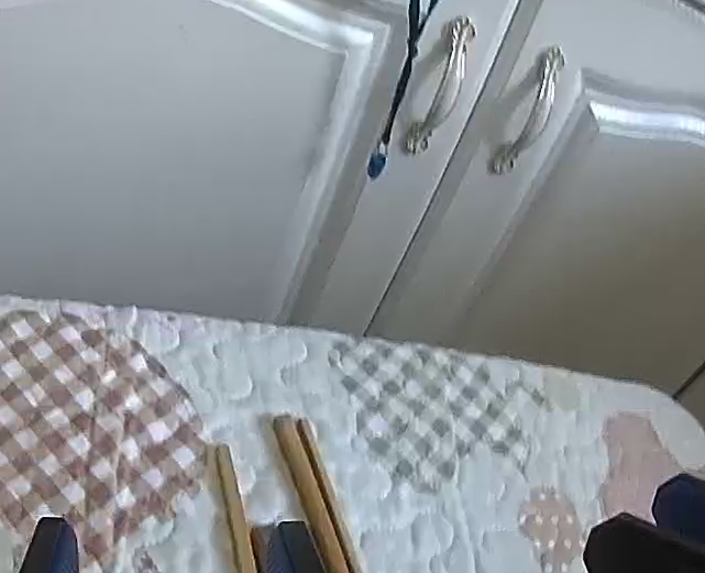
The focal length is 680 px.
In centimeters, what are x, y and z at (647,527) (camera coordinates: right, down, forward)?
(7.0, 5.0, 13.8)

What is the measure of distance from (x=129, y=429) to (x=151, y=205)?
24.2cm

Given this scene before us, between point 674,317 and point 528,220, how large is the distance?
0.836 ft

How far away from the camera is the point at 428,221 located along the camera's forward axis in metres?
0.538

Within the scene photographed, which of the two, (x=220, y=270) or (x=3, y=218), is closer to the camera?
(x=3, y=218)

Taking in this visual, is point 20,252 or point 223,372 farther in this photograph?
point 20,252

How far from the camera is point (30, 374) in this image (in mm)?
277

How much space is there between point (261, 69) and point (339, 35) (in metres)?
0.055

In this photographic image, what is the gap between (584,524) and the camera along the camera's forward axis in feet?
1.087

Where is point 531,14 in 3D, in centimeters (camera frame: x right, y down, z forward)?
(12.8, -18.0, 41.8)

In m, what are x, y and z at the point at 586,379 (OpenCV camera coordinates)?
(0.151, 0.053, 0.411)

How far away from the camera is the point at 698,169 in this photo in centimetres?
53.3

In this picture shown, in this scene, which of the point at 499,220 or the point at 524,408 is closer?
the point at 524,408

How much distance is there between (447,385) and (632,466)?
0.431 ft

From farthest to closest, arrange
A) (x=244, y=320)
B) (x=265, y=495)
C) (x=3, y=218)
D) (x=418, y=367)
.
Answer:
(x=244, y=320) → (x=3, y=218) → (x=418, y=367) → (x=265, y=495)

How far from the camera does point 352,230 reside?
0.532 metres

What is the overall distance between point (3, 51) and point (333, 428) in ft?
0.994

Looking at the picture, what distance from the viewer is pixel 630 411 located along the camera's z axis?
1.330 ft

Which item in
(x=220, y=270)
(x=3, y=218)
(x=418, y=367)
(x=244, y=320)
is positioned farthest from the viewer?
(x=244, y=320)

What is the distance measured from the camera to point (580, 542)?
1.059 feet

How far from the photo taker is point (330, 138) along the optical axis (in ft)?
1.531

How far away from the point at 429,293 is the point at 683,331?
1.075 ft

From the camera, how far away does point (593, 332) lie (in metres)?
0.676
